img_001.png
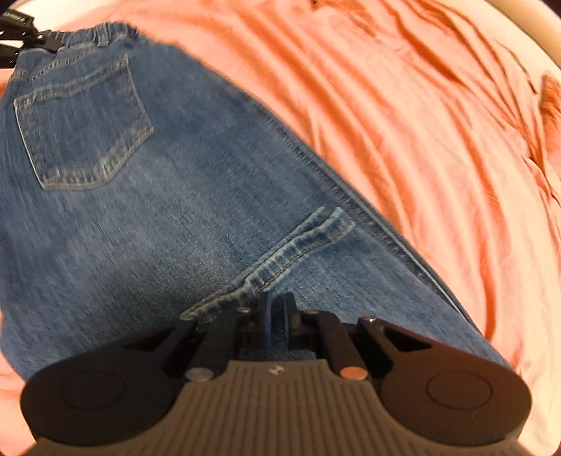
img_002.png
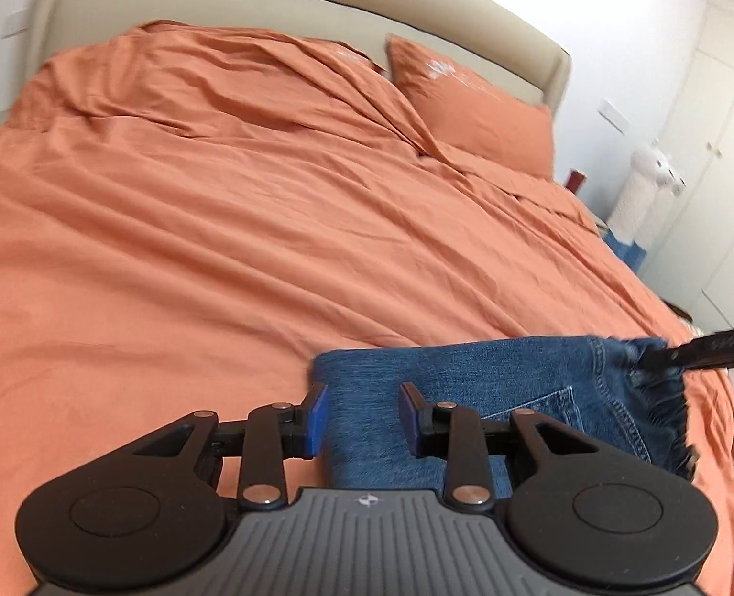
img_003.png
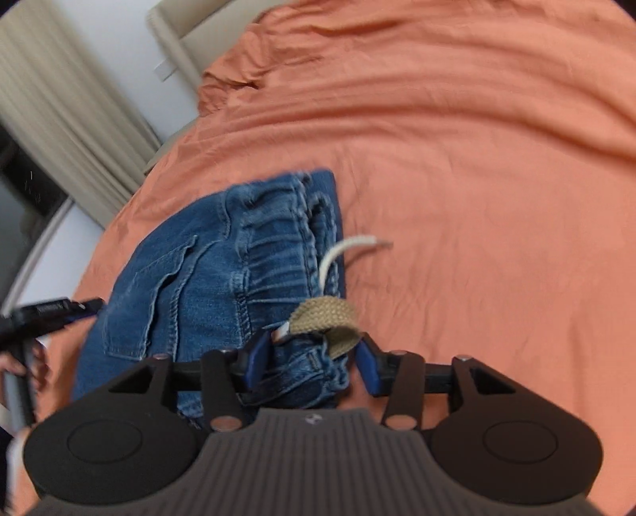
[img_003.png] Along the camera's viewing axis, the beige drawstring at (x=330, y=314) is 0.130 metres out.
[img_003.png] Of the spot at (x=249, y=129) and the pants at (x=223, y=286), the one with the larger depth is the spot at (x=249, y=129).
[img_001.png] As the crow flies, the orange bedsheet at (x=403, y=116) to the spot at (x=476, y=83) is 0.386 metres.
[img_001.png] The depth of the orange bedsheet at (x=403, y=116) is 0.283 metres.
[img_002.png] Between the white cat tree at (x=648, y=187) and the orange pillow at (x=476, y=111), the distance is 1.058 metres.
